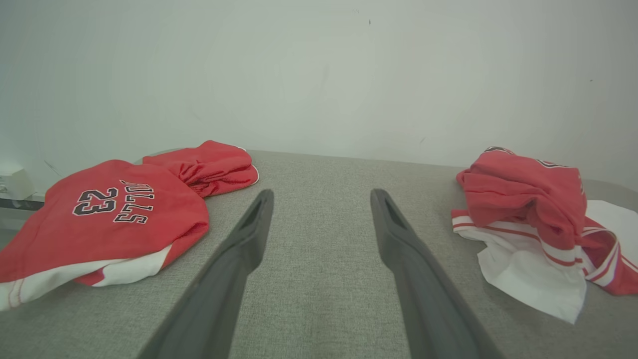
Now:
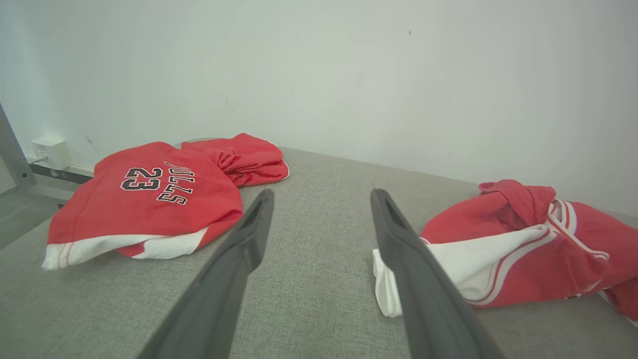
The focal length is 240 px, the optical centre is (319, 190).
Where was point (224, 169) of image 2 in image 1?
[187, 181]
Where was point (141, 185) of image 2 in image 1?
[95, 208]
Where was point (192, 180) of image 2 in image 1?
[152, 197]
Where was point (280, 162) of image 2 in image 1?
[248, 167]
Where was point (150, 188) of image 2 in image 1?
[105, 210]
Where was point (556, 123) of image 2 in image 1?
[517, 100]
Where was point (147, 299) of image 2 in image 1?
[112, 328]
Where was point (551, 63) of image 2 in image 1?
[506, 42]
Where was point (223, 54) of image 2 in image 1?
[180, 61]
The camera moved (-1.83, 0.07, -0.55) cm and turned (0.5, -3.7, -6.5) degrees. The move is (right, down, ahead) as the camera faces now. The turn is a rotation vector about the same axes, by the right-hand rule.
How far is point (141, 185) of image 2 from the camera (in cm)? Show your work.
In image 1: (95, 208)
Lens distortion: too large to triangulate
Depth by eye ≈ 23.0 cm
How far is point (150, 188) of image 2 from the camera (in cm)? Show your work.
In image 1: (105, 210)
Lens distortion: too large to triangulate
Depth by eye ≈ 23.0 cm
